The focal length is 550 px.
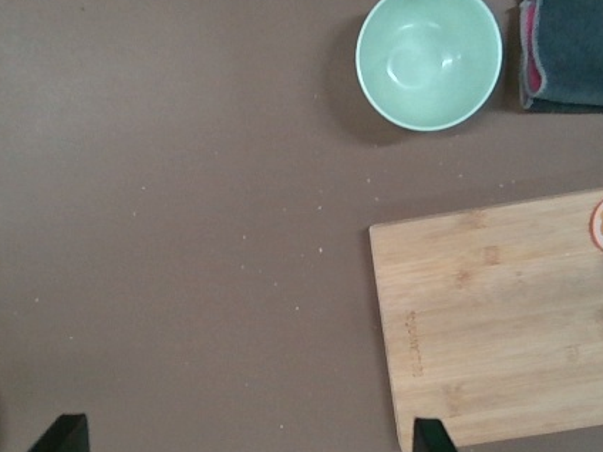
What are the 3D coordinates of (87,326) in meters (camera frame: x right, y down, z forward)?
(-0.214, 0.100, 0.544)

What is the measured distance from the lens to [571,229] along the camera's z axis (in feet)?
1.691

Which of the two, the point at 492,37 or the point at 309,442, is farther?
the point at 309,442

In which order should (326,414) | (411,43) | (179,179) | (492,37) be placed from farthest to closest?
(326,414)
(179,179)
(411,43)
(492,37)

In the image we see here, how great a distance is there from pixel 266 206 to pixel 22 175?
0.235 meters

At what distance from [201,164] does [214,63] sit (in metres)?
0.093

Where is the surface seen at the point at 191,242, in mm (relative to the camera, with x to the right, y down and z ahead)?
(-106, 16, 530)

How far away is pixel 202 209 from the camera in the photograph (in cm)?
52.5

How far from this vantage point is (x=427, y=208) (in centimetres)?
52.6

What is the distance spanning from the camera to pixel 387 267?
522 millimetres

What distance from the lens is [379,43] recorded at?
0.475 meters

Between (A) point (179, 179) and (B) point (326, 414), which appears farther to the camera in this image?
(B) point (326, 414)

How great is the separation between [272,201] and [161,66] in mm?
160

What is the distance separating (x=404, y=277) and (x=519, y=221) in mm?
119

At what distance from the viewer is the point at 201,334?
0.546 meters

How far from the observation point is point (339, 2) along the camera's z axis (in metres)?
0.494

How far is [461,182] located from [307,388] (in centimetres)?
25.4

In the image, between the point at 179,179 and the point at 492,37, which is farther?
the point at 179,179

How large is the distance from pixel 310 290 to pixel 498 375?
20.3 cm

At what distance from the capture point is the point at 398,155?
51.8 cm

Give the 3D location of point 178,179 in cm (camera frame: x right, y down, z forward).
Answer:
(-11.6, -4.4, 52.0)

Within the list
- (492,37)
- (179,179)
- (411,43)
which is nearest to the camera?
(492,37)

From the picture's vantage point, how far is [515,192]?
0.524m
